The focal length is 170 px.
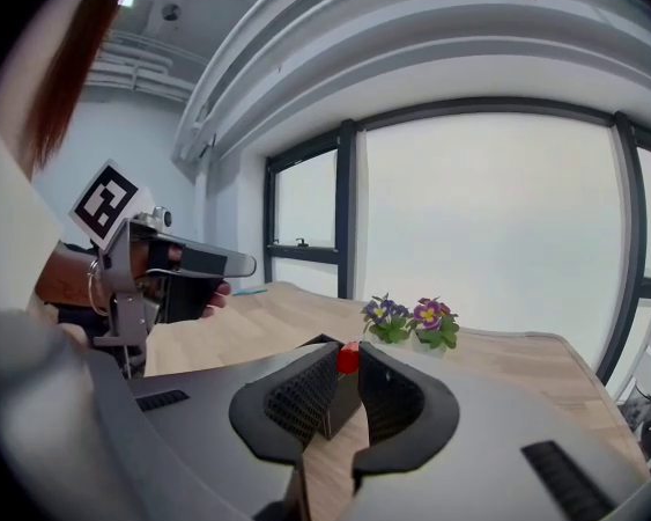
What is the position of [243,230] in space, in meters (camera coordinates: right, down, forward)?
(-0.737, -0.259, 1.499)

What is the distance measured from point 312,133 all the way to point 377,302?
1311 millimetres

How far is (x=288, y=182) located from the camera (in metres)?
1.457

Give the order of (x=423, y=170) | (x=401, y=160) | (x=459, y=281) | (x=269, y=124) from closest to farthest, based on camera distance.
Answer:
(x=459, y=281) < (x=423, y=170) < (x=401, y=160) < (x=269, y=124)

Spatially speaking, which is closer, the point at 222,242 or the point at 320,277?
the point at 320,277

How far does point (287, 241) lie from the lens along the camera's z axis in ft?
5.100

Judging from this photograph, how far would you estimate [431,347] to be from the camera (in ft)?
0.928

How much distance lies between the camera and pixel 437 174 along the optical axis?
735mm

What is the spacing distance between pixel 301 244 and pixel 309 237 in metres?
0.099

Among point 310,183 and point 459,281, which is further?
point 310,183

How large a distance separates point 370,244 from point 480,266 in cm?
62.3

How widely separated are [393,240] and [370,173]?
0.446m

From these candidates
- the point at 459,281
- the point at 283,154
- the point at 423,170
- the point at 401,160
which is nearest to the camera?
the point at 459,281

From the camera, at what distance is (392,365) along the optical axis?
0.074 metres

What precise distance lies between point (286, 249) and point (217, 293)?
4.362 ft

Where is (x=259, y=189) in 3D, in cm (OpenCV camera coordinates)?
(-63.4, -66.7, 155.7)

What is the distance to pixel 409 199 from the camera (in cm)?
85.1

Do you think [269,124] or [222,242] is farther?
[222,242]

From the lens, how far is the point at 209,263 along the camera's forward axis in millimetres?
154

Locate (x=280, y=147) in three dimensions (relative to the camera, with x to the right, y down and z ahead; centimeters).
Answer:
(-41.2, -97.3, 135.5)

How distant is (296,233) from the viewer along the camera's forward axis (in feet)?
4.772

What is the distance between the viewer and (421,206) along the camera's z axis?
0.815 m

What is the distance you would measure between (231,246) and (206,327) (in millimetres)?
1219
